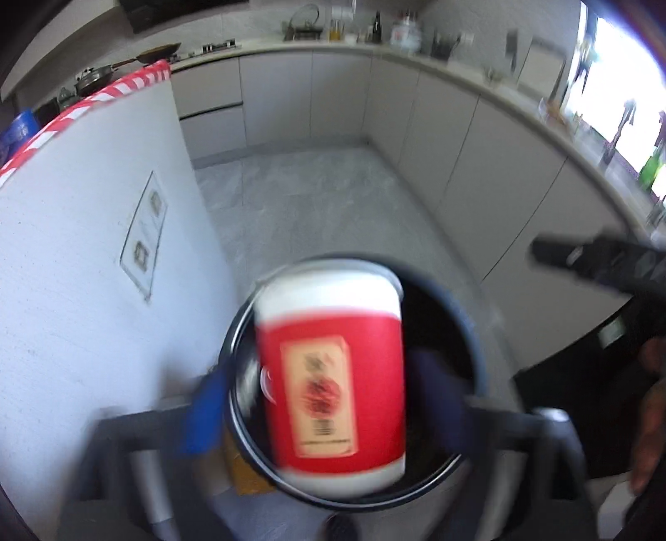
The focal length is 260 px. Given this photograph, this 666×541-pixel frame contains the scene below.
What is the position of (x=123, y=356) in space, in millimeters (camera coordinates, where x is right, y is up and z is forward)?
(-196, -70, 183)

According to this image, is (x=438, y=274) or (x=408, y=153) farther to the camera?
(x=408, y=153)

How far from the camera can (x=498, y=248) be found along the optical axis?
2.719 feet

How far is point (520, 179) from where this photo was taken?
619 mm

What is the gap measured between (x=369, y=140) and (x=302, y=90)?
0.62m

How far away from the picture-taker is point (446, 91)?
0.77 meters

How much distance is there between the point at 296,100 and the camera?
128.1cm

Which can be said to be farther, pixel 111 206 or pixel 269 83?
pixel 269 83

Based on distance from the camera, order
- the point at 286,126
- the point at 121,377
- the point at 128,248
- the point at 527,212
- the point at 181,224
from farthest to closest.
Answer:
the point at 286,126 > the point at 527,212 > the point at 181,224 > the point at 128,248 > the point at 121,377

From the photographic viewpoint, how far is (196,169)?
58.86 inches

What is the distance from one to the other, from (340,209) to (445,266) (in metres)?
0.61

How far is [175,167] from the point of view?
0.39m

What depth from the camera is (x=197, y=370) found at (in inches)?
14.59

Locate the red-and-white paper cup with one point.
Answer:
(333, 387)

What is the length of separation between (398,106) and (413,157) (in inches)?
12.82

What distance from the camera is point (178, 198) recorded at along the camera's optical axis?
0.41m

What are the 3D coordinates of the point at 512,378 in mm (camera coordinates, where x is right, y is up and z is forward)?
(800, -400, 816)

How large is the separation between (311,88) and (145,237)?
150.3 cm
